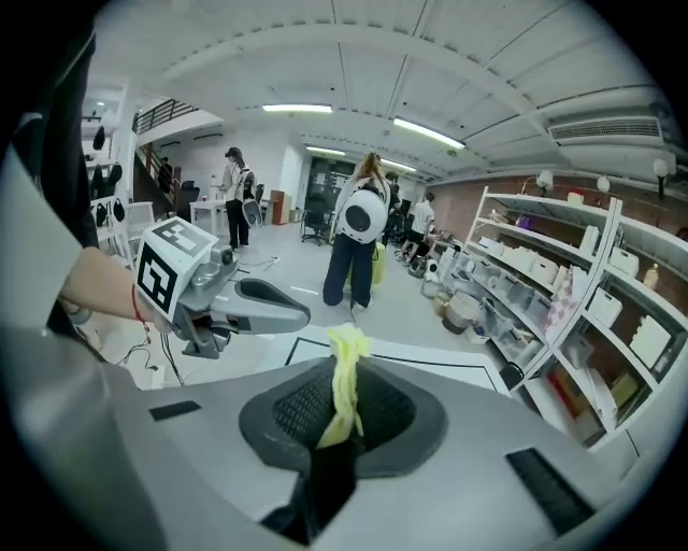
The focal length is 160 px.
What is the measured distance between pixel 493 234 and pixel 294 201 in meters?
5.782

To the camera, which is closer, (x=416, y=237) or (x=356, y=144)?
(x=416, y=237)

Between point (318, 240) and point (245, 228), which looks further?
point (318, 240)

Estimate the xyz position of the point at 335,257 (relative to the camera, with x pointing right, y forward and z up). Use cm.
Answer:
(-10.5, 156.2, 18.4)

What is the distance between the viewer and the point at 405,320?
74.50 inches

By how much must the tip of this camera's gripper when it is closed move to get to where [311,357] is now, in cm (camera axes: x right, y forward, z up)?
(-6.4, 19.3, -10.8)

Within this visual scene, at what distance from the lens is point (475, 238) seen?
2.782m

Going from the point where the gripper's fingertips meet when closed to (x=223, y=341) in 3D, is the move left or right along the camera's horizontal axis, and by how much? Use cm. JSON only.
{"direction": "left", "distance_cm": 14.6}

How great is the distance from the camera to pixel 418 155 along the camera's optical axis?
12.059 ft

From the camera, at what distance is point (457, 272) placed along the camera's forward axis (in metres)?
2.528

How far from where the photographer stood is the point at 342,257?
1545mm

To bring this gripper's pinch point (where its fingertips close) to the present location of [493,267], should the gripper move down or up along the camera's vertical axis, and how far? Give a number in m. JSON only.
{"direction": "up", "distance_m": 0.174}

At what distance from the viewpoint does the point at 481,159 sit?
98.86 inches

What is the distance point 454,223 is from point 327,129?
4150 mm

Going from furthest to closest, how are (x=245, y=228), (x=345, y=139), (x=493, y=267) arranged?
(x=345, y=139) > (x=245, y=228) > (x=493, y=267)

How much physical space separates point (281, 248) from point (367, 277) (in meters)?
2.178

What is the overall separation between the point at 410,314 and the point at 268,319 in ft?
6.921

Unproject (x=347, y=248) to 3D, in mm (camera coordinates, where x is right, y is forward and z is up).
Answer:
(9, 1504, 269)

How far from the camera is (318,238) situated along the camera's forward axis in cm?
383.7

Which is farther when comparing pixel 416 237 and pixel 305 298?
pixel 416 237

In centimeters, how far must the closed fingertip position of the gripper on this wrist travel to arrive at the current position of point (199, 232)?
20.1

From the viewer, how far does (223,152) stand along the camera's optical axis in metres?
3.358

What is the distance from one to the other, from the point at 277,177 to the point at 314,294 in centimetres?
398.1

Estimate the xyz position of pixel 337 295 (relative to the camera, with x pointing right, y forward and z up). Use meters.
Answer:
(-0.105, 1.741, -0.201)

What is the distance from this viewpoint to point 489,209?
8.162 feet

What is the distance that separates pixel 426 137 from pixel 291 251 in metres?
3.707

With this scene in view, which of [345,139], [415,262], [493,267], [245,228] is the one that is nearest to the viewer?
[493,267]
